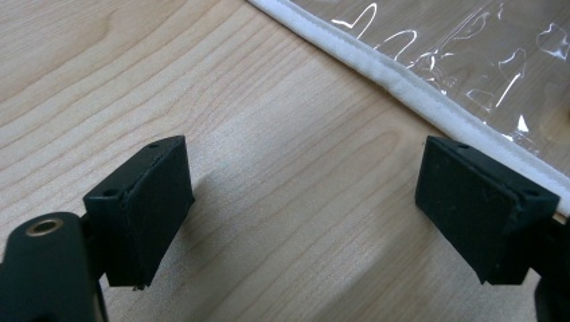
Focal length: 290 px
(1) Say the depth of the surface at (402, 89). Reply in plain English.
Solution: It's 112 mm away.
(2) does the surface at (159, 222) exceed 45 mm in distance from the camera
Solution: Yes.
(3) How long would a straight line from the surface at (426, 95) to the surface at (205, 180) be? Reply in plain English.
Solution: Close to 88 mm.
